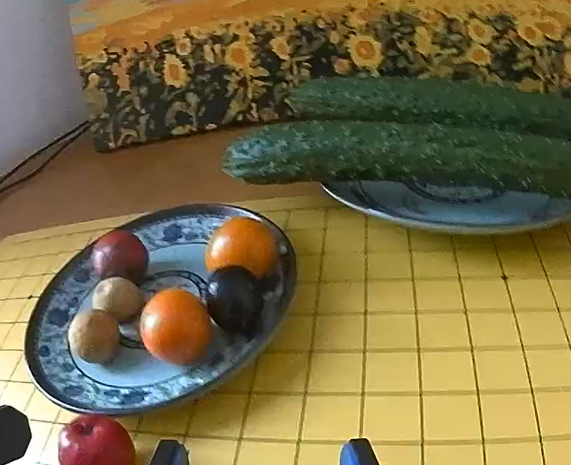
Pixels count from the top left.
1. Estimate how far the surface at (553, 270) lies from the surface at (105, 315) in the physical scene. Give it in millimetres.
About 224 mm
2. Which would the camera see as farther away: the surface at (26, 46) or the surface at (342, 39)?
The surface at (26, 46)
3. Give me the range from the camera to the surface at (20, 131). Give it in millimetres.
About 491 mm
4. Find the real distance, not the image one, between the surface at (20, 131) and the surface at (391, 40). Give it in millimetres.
About 419 mm
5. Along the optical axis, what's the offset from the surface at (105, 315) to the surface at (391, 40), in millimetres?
About 171 mm
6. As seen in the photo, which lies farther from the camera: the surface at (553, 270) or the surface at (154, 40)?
The surface at (154, 40)
